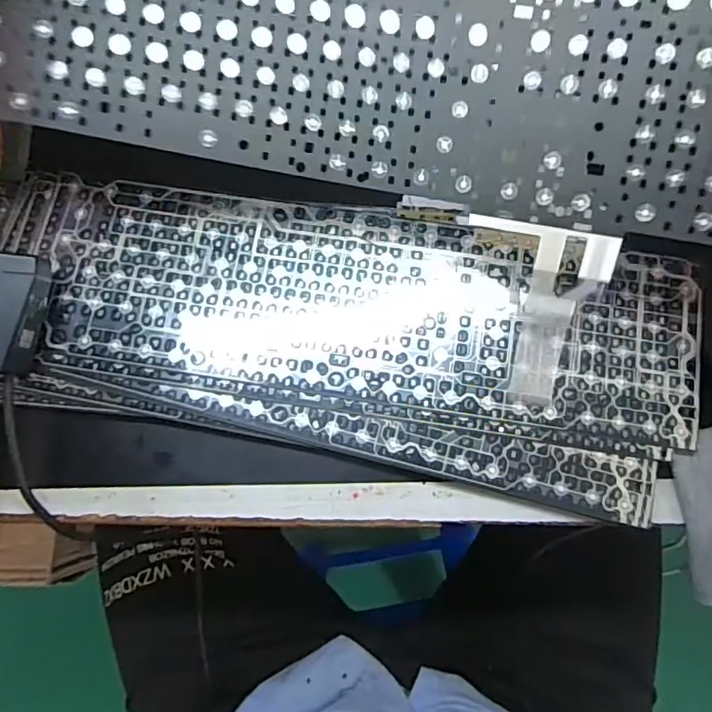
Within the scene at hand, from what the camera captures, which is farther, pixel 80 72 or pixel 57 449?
pixel 57 449

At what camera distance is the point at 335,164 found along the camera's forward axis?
0.299m

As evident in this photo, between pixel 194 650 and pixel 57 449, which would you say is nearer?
pixel 57 449

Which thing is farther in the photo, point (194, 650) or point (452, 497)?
point (194, 650)

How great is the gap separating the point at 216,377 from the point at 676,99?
294 mm

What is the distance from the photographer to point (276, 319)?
0.343 meters

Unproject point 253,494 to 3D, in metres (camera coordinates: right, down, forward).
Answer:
(-0.061, 0.084, 0.338)

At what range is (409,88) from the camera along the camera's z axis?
28.6cm

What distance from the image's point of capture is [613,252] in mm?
278

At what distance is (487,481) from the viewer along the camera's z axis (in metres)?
0.320

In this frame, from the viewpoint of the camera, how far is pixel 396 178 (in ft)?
0.976

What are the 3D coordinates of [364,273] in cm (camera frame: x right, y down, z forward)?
(0.6, -5.3, 34.4)

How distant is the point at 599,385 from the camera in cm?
32.4

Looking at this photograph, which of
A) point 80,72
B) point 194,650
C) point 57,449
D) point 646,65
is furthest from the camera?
point 194,650

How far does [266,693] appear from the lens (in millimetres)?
501

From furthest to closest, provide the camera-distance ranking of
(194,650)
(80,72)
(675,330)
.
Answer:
(194,650), (675,330), (80,72)

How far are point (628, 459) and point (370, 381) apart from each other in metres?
0.162

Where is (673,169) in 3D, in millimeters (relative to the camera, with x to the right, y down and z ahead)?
(161, -94, 259)

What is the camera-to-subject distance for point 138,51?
0.287m

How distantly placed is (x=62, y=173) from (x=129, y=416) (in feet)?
0.562

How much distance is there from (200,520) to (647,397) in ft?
0.927

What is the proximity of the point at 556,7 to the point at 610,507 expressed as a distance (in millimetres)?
276

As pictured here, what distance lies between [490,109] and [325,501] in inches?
9.61
